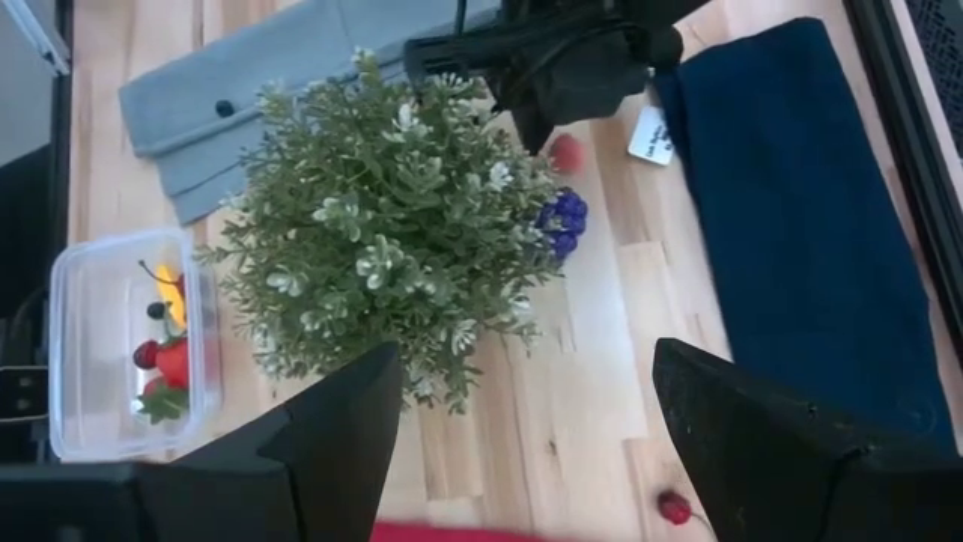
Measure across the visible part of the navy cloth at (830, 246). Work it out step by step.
True size: about 13.8 cm
Opposite edges: (713, 279), (900, 228)
Size in pixels = sqrt((900 - 713)^2 + (279 - 228)^2) = 194 px
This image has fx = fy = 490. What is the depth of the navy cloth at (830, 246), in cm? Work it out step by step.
Distance = focal length * true size / size in pixels = 490 * 13.8 / 194 = 34.9 cm
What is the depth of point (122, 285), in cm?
43.3
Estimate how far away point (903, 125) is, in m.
0.375
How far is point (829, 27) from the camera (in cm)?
40.7
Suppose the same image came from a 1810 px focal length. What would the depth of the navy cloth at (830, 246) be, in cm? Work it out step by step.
Distance = focal length * true size / size in pixels = 1810 * 13.8 / 194 = 128.8 cm
